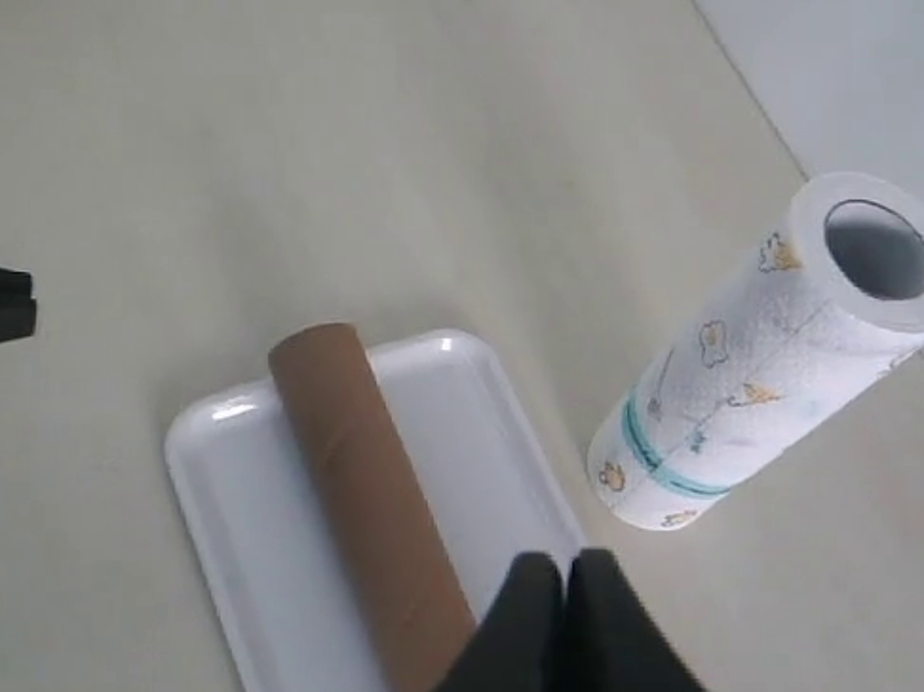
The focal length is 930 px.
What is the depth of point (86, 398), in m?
0.503
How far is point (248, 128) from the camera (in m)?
0.608
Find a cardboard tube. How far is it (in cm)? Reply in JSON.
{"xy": [411, 597], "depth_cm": 45.6}
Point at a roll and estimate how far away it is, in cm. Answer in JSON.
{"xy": [712, 422], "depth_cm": 45.0}
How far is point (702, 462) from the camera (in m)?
0.478
